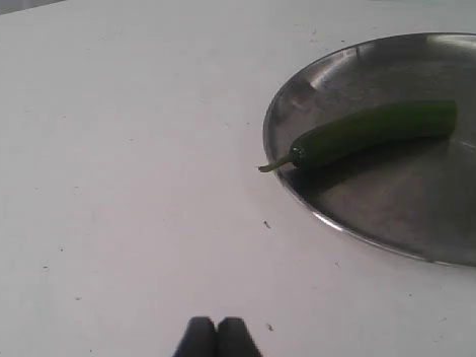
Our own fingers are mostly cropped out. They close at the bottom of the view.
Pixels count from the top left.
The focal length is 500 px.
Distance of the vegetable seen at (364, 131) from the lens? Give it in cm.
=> About 33.9 cm.
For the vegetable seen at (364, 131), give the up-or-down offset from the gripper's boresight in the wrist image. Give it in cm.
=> I'd say 1.0 cm up.
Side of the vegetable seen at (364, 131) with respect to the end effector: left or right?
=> Right, that's it.
